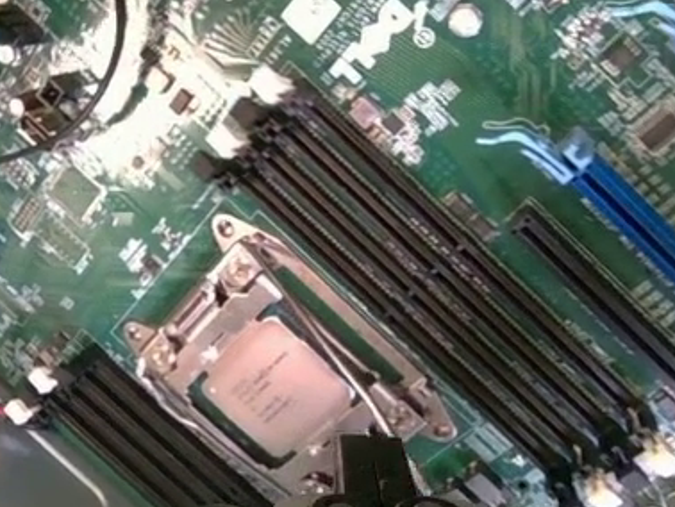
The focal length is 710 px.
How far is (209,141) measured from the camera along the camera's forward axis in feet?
0.64

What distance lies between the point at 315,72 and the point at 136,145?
0.210 ft

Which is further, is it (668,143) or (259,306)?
(259,306)

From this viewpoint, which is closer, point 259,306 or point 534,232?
point 534,232

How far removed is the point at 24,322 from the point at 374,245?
142 mm

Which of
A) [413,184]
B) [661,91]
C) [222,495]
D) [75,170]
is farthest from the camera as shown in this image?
[222,495]

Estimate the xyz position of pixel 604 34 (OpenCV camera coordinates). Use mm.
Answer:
(67, -55, 180)

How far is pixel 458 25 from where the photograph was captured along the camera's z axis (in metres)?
0.19

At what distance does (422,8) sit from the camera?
188mm

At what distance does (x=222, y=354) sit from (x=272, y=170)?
6.6 cm

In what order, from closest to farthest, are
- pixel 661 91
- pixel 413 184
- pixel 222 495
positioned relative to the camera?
pixel 661 91 → pixel 413 184 → pixel 222 495

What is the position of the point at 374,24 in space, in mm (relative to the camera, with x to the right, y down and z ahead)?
(10, -62, 192)

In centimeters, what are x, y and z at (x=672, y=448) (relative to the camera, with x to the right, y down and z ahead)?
(10.1, 5.9, 21.2)

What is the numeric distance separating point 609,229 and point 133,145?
0.15 m

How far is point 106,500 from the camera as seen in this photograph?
271 mm

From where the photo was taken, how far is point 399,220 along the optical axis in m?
0.21

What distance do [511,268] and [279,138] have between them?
7.7cm

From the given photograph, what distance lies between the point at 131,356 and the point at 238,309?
0.06 meters

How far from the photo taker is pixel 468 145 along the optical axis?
0.648 feet

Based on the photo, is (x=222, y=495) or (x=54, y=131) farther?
(x=222, y=495)

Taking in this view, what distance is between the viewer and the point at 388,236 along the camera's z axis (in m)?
0.21

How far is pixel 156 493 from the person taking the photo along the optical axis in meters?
0.27

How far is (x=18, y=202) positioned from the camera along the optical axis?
0.24 meters
